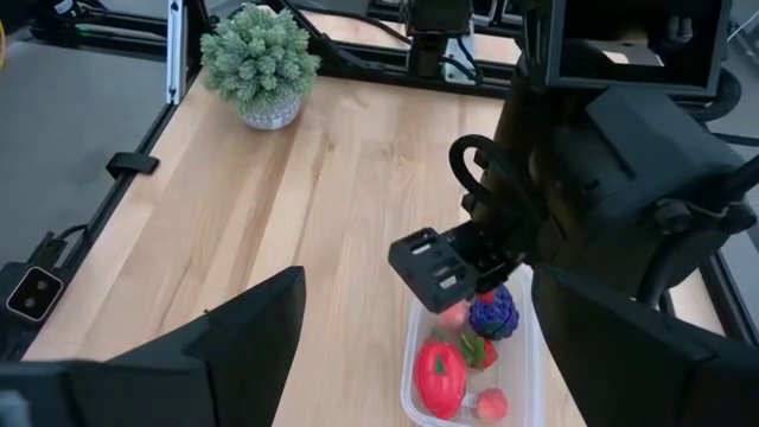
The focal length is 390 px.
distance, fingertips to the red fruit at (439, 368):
259 millimetres.
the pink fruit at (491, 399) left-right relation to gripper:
Right.
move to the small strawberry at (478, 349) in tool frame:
81 millimetres right, 190 millimetres down and 202 millimetres forward.
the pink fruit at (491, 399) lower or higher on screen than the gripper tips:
Lower.
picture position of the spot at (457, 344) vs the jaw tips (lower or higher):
Lower.
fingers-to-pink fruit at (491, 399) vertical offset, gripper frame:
226 millimetres down.
